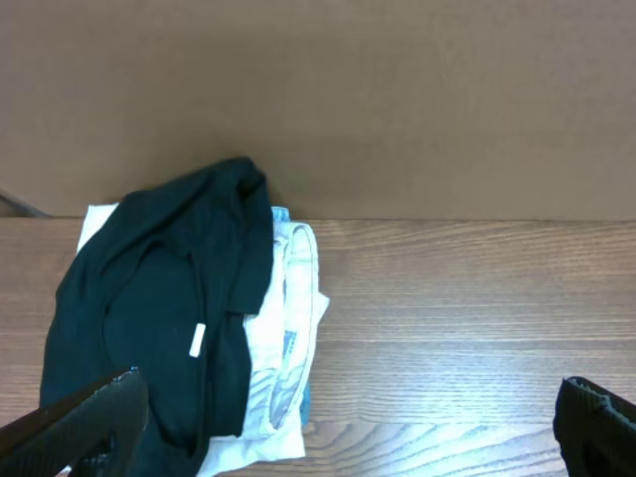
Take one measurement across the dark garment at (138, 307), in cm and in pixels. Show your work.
True size ~ 17.3 cm
Edge pixels: (57, 292), (242, 326)
Size in the image = sqrt((242 - 57)**2 + (326 - 292)**2) = 188 px
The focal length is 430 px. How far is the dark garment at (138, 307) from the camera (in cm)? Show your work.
Depth = focal length * true size / size in the image = 430 * 17.3 / 188 = 39.6 cm
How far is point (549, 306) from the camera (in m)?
0.528
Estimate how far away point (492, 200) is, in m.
0.525
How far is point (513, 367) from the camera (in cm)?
49.5
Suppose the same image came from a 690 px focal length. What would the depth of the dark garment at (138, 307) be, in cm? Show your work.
Depth = focal length * true size / size in the image = 690 * 17.3 / 188 = 63.5 cm
